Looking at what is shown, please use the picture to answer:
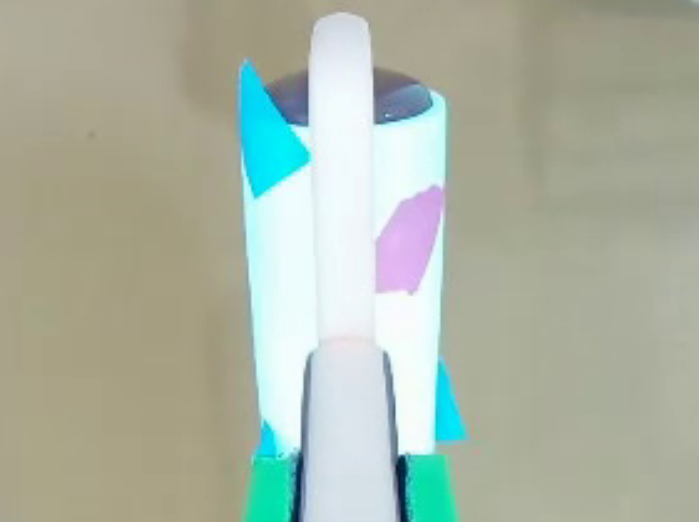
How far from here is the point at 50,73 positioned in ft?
1.12

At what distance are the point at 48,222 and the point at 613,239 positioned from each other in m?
0.26

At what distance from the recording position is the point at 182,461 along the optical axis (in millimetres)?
406

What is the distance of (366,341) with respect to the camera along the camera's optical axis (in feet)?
0.50

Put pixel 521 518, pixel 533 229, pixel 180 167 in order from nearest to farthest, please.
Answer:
pixel 180 167, pixel 533 229, pixel 521 518

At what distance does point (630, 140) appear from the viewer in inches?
16.41

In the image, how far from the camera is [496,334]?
430mm

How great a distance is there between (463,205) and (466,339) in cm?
6.6

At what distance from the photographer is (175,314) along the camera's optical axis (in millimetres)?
385

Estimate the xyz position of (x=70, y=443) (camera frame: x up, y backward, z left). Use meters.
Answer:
(-0.083, -0.389, 0.126)

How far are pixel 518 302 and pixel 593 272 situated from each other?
42mm

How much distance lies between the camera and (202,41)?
1.162 ft

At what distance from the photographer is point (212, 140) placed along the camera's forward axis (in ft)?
1.21

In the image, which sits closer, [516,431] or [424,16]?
[424,16]

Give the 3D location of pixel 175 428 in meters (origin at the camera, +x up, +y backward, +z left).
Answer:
(-0.076, -0.400, 0.079)

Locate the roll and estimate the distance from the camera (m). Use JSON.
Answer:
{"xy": [284, 272], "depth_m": 0.178}

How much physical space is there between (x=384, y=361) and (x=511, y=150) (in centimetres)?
27.2

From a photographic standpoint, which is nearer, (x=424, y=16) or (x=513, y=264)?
(x=424, y=16)
